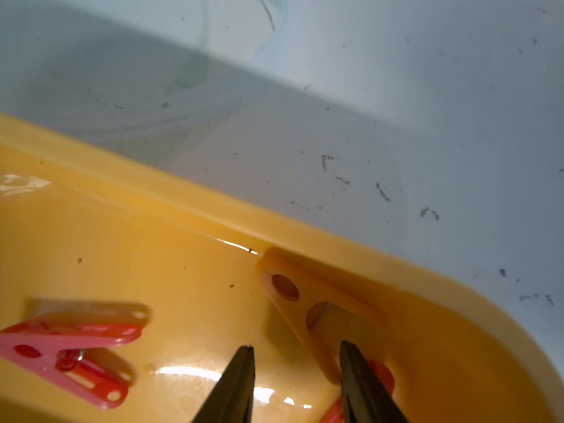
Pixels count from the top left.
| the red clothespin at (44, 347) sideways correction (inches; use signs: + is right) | -4.3 |
